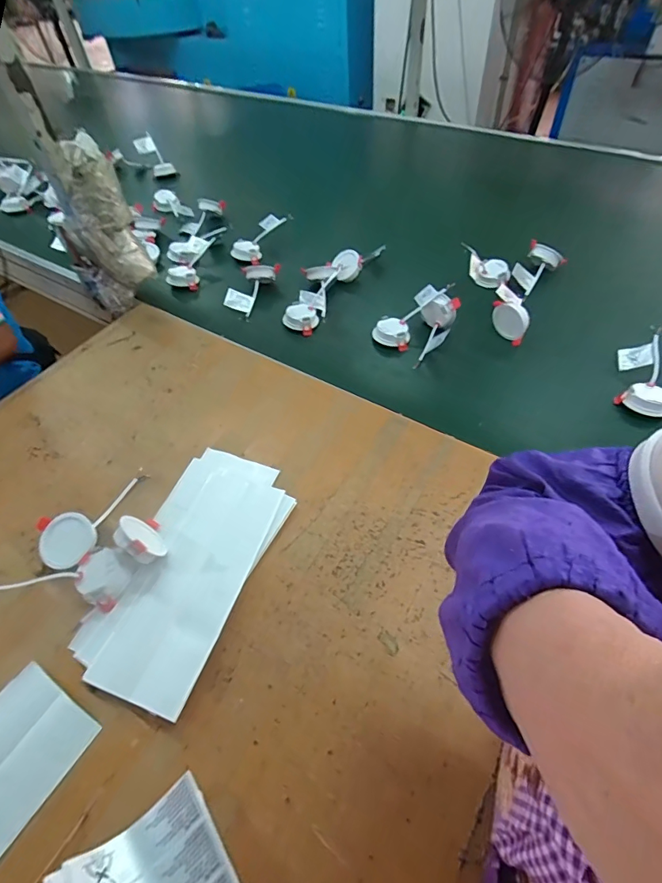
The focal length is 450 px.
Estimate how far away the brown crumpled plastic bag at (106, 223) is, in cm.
88.9
